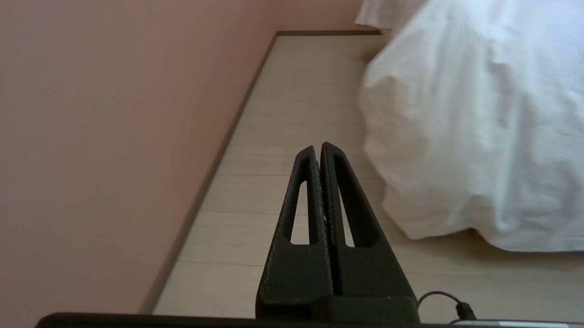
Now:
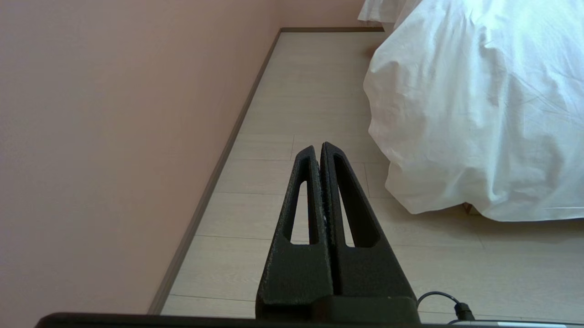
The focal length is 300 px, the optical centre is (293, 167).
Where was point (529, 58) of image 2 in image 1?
[543, 74]
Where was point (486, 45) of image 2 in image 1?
[494, 60]
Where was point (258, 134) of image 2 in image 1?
[250, 146]
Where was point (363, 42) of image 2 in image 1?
[361, 46]
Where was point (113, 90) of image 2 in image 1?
[72, 114]
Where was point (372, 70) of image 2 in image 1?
[367, 84]
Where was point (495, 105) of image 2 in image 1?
[505, 127]
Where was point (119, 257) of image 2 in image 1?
[82, 301]
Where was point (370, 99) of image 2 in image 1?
[365, 115]
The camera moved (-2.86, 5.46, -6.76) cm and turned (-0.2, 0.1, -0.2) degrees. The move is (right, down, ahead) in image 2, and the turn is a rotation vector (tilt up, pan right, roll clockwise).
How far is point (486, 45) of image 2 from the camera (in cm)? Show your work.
In image 1: (494, 60)
Lens distortion: small
Without the rotation = (494, 60) rotated by (0.2, -0.1, 0.2) degrees = (494, 60)
Parallax in y = 60 − 45 = 15 px
Pixels from centre = 60 − 167 = -107 px
Depth = (focal length × move down − pixels from centre × move ahead) / parallax = (300 × 5.46 − (-107) × (-6.76)) / 15 = (1638 − 723.32) / 15 = 914.68 / 15 = 61.0 cm
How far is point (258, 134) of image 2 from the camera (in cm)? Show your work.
In image 1: (250, 146)
Lens distortion: small
Without the rotation = (250, 146) rotated by (0.2, -0.1, 0.2) degrees = (250, 145)
Parallax in y = 145 − 134 = 11 px
Pixels from centre = 145 − 167 = -22 px
Depth = (focal length × move down − pixels from centre × move ahead) / parallax = (300 × 5.46 − (-22) × (-6.76)) / 11 = (1638 − 148.72) / 11 = 1489.28 / 11 = 135.4 cm
